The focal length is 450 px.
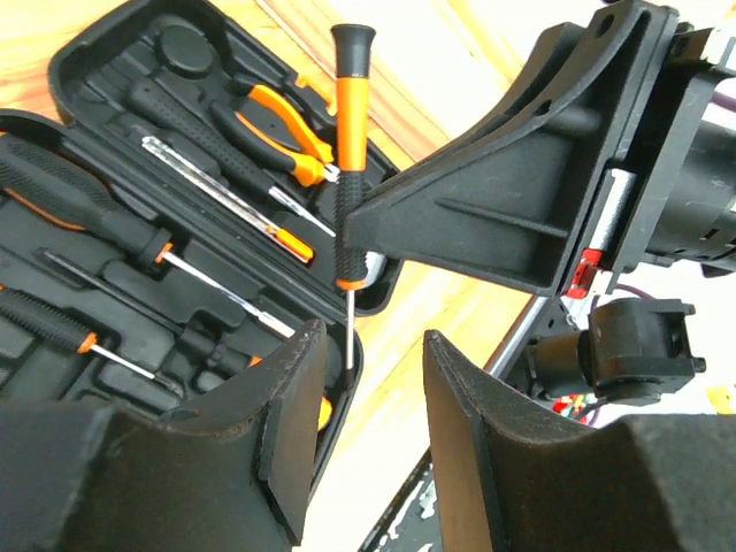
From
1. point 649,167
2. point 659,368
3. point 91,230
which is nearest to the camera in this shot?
point 649,167

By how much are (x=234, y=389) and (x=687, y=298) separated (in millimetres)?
717

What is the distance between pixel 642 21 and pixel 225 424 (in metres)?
0.17

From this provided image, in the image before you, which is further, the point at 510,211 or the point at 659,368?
the point at 659,368

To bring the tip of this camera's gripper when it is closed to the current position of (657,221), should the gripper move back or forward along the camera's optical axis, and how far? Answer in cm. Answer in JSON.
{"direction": "forward", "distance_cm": 2.1}

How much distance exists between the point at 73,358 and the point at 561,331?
1.537ft

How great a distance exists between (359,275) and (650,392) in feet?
1.02

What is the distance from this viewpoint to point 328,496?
30.4 cm

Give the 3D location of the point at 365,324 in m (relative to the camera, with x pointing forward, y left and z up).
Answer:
(0.363, 0.008, -0.036)

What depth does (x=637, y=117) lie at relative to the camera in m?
0.15

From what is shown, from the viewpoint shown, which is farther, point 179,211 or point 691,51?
point 179,211

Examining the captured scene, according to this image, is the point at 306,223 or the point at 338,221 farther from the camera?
the point at 306,223

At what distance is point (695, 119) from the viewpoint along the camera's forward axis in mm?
143

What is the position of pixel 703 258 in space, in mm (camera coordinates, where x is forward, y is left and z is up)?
(187, -138, 9)

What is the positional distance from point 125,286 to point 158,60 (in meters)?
0.17

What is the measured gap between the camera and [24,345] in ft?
0.68

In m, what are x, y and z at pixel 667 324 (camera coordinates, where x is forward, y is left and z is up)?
(0.364, -0.240, -0.037)

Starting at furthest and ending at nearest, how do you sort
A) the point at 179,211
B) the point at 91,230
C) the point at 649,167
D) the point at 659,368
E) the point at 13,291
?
the point at 659,368
the point at 179,211
the point at 91,230
the point at 13,291
the point at 649,167

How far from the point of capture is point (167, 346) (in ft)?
0.81

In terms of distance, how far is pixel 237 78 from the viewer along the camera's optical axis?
325 millimetres

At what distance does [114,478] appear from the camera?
37 millimetres

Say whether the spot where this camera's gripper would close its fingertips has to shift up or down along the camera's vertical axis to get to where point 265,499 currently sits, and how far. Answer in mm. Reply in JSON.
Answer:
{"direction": "down", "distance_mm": 18}

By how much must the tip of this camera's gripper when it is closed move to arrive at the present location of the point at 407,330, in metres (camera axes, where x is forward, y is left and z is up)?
(0.239, -0.029, -0.025)

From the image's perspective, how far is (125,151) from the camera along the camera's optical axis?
25.5 centimetres

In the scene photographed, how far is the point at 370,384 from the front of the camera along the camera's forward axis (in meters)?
0.35

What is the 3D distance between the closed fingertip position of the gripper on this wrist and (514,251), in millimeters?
66

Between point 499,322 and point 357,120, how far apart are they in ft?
1.17
